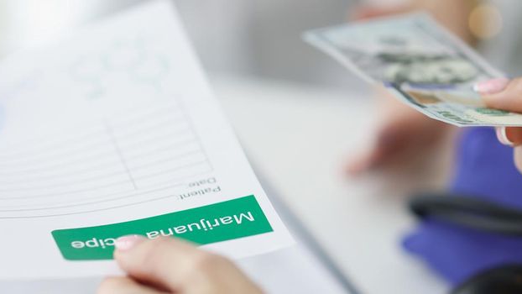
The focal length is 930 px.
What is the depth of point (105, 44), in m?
0.47
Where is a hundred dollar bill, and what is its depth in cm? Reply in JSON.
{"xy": [423, 69], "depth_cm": 44.2}
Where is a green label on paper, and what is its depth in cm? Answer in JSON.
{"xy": [169, 225], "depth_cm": 36.1}
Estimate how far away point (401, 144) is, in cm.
59.5
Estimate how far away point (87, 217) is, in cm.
36.5
